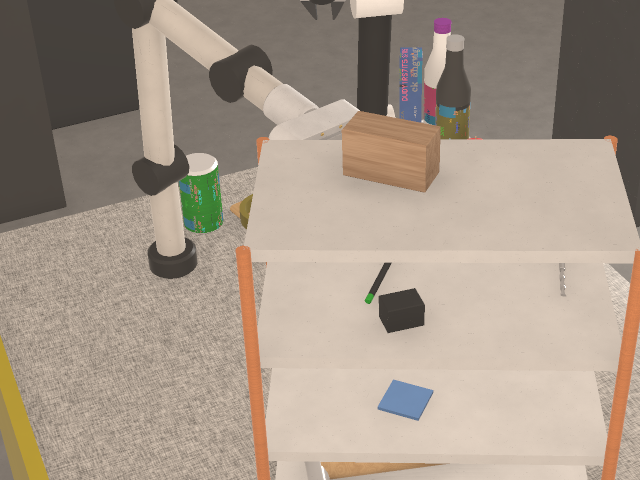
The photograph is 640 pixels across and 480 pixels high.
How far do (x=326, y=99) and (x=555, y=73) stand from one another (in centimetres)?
75.3

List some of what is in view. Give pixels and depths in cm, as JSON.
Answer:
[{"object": "pen", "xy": [377, 282], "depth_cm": 132.7}]

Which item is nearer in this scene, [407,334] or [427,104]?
[407,334]

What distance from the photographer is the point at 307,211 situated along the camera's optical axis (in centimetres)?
121.1

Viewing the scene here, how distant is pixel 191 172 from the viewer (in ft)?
6.148

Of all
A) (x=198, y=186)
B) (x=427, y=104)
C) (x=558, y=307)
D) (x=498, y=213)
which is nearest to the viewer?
(x=498, y=213)

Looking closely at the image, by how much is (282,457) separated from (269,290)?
0.620 ft

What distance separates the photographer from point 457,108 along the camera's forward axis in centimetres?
202.7

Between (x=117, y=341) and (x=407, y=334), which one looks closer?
(x=407, y=334)

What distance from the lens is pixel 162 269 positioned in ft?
6.019

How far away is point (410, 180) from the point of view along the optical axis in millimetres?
1229

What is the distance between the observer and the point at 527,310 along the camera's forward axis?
128.8 cm

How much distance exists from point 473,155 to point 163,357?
62.5 centimetres

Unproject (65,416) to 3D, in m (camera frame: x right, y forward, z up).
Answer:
(-0.347, 1.603, -0.241)

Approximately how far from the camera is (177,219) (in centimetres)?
180.7

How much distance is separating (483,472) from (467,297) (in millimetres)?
283

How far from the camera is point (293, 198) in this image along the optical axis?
123.1 centimetres

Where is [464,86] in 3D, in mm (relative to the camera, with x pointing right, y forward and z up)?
(247, 2013, 263)
